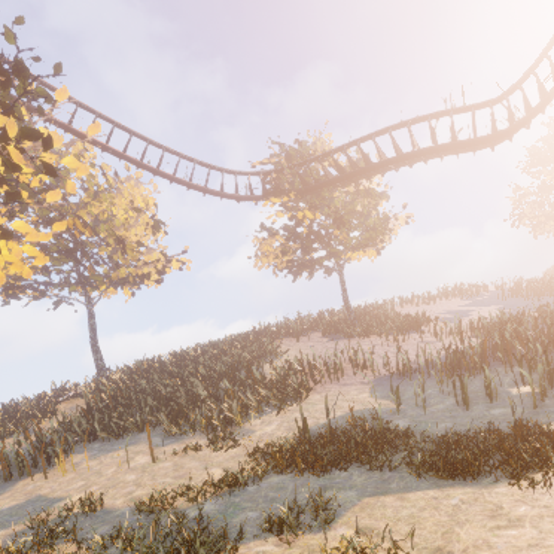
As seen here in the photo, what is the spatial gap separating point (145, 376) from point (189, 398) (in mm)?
8925

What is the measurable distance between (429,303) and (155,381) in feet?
81.5

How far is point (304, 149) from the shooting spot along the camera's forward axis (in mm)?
32104

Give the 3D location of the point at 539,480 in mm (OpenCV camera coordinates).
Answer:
(3816, 2940, 6130)

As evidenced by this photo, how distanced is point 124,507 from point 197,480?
1528mm

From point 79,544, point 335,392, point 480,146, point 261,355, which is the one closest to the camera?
point 79,544

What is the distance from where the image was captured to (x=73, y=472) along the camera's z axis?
13140 millimetres

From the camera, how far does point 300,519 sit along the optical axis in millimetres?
7002

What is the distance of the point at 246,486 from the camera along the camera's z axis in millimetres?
9096

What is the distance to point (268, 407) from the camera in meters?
16.0

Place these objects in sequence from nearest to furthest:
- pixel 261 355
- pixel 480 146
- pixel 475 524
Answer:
pixel 475 524
pixel 480 146
pixel 261 355

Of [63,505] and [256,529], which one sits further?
[63,505]

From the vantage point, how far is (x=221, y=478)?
30.7ft

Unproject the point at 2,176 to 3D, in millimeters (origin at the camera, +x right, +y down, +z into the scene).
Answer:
(-6989, -2406, 13986)

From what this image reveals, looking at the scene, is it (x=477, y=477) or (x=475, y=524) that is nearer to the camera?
(x=475, y=524)

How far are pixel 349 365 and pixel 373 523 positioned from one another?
1368 centimetres

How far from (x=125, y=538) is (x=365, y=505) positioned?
12.8 ft

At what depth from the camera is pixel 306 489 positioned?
324 inches

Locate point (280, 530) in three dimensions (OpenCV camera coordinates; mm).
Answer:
(48, 3805, 6649)

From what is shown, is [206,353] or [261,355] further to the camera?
[206,353]

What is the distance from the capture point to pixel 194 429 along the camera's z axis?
14636mm

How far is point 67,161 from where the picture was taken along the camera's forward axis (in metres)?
18.9

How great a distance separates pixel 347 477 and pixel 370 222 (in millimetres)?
19705
